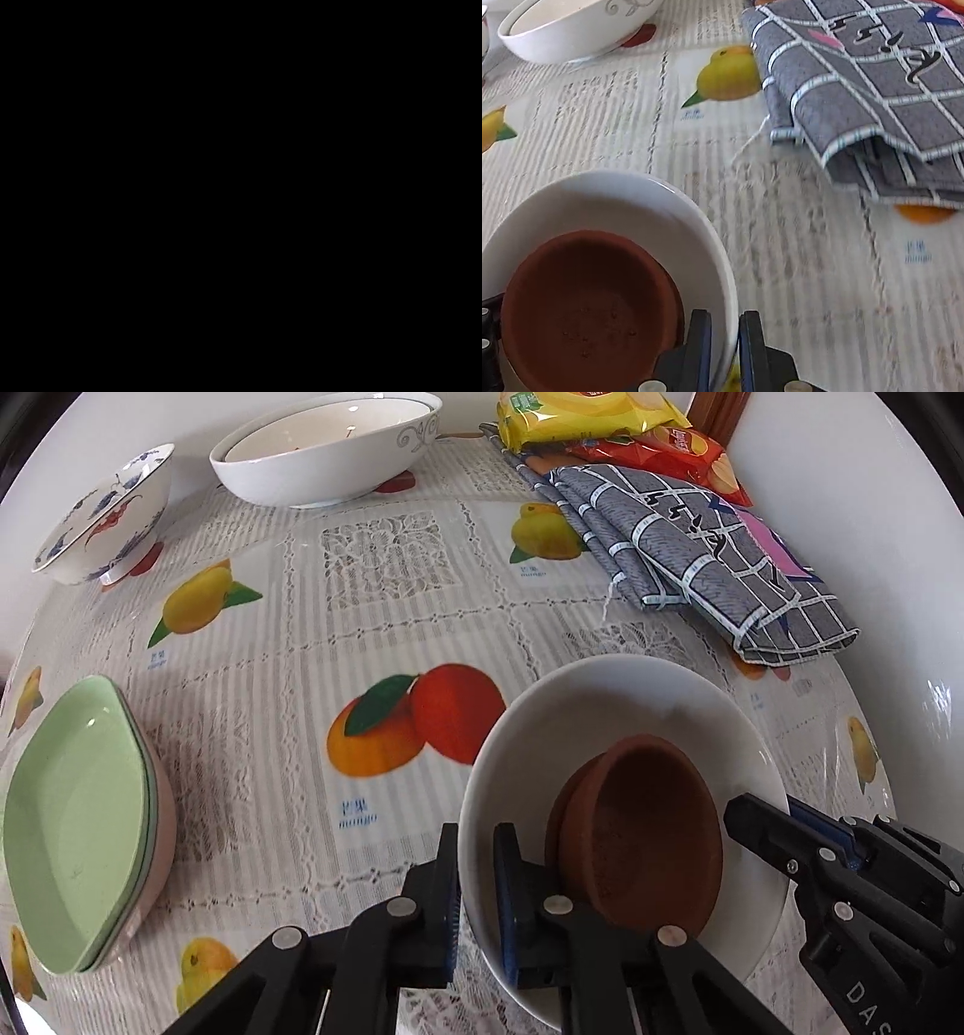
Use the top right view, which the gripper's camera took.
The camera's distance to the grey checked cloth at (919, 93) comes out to 19 centimeters.
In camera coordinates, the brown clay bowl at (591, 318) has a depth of 13 centimeters.
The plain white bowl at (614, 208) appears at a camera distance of 15 centimeters.
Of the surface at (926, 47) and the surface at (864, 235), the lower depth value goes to the surface at (864, 235).
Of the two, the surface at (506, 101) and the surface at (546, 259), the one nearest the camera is the surface at (546, 259).
